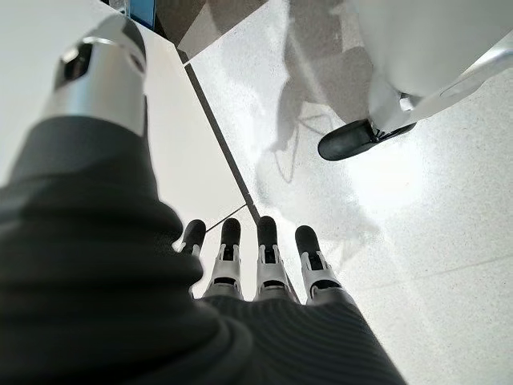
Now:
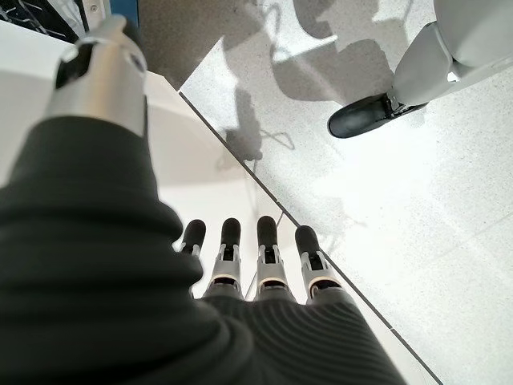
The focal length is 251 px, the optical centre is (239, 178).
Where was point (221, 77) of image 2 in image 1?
[230, 60]
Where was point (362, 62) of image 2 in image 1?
[362, 86]
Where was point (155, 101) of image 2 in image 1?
[151, 66]
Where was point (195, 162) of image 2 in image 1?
[168, 134]
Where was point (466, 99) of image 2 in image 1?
[447, 151]
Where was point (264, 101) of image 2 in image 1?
[262, 96]
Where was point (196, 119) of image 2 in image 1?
[192, 94]
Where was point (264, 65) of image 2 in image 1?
[272, 61]
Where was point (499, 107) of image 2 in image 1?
[475, 167]
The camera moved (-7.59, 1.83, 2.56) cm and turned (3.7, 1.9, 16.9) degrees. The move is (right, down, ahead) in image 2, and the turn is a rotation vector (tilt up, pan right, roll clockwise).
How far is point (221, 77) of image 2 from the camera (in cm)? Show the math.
Match in image 1: (230, 60)
Lens distortion: small
With the camera's turn undone = (230, 60) rotated by (-3.7, -1.9, -16.9) degrees = (191, 87)
Disparity in x = 191 - 221 = -30 px
Pixels from centre = 191 - 239 = -48 px
Depth = (focal length · move right - pixels from centre · move ahead) / disparity = (251 · (-7.59) - (-48) · 2.56) / (-30) = (-1905.09 - (-122.88)) / (-30) = -1782.21 / (-30) = 59.4 cm
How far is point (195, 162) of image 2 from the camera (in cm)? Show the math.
Match in image 1: (168, 134)
Lens distortion: small
With the camera's turn undone = (168, 134) rotated by (-3.7, -1.9, -16.9) degrees = (152, 174)
Disparity in x = 152 - 195 = -43 px
Pixels from centre = 152 - 239 = -87 px
Depth = (focal length · move right - pixels from centre · move ahead) / disparity = (251 · (-7.59) - (-87) · 2.56) / (-43) = (-1905.09 - (-222.72)) / (-43) = -1682.37 / (-43) = 39.1 cm
